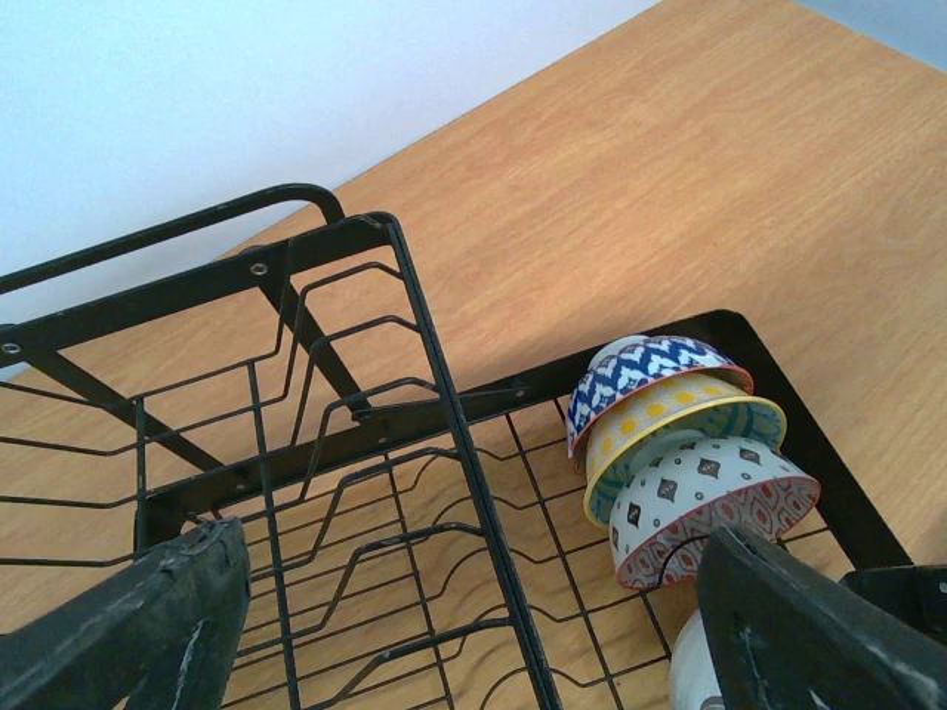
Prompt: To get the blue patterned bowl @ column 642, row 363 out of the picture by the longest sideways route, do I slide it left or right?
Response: Left

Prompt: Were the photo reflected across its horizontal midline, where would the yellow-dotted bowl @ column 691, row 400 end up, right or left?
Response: Right

